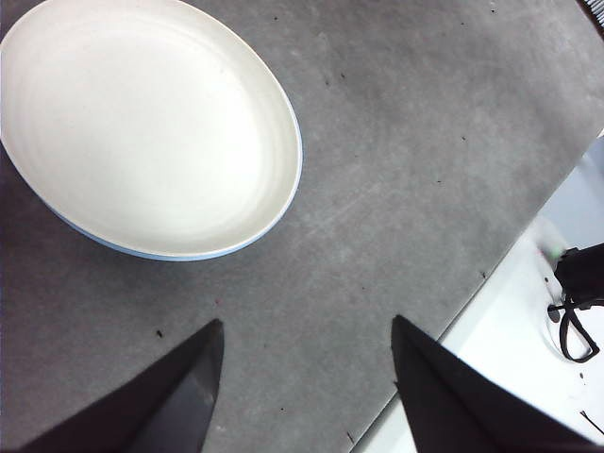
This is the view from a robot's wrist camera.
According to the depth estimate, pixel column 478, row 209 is 475 mm from the camera.
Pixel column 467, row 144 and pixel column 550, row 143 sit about 172 mm from each other.
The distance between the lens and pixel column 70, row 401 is 246 mm.
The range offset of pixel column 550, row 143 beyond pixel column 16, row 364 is 350 mm.
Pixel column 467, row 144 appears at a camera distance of 500 mm.
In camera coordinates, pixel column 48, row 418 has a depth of 239 mm.
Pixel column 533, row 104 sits 601 mm from the camera.
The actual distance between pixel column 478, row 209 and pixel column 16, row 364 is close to 433 mm.
